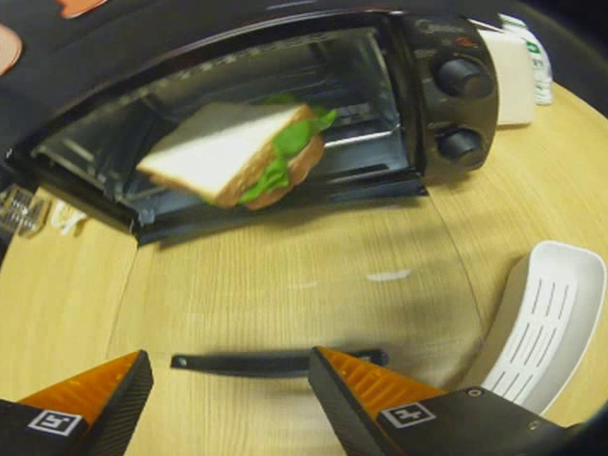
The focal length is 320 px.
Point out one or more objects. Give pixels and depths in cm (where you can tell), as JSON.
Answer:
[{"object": "white slotted tray", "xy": [541, 323]}, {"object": "table", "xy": [574, 178]}, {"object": "black toaster oven", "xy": [449, 111], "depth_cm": 18.8}, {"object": "white box", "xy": [513, 73]}]

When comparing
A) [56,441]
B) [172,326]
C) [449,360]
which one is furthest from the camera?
[172,326]

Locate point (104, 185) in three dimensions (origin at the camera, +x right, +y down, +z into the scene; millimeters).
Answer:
(-193, -52, 265)

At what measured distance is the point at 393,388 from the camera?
104mm

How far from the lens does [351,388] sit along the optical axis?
0.106 m

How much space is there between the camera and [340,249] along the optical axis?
0.269 meters

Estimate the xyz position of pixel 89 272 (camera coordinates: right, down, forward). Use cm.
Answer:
(-30.0, 7.0, 36.7)

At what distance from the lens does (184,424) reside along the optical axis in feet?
0.693

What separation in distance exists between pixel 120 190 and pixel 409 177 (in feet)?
0.919

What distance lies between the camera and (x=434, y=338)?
0.671ft

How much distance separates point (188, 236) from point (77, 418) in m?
0.288

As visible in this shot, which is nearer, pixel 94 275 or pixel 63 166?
pixel 63 166

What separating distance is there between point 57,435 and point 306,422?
0.620 feet

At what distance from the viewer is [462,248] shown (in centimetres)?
23.7

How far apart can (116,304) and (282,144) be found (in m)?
0.278

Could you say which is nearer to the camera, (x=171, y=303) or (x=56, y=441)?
(x=56, y=441)

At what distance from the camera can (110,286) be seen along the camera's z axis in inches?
13.02

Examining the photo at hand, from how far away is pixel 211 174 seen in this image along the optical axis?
0.748 ft
